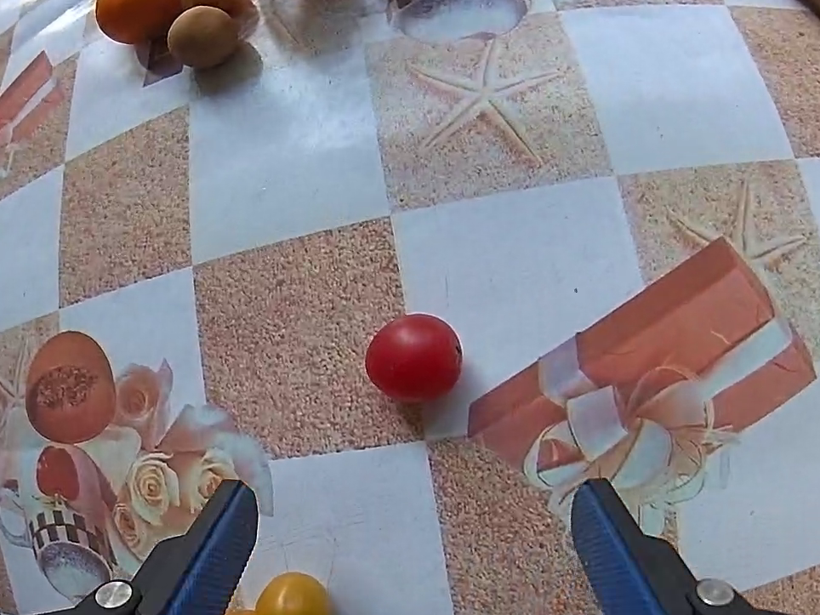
Question: Is the red tomato more than 5.1 centimetres wide, edge to edge? Yes or no?
Answer: no

Question: Estimate the distance from the camera to the red tomato. Tell me briefly.
Answer: Approximately 12.4 centimetres.

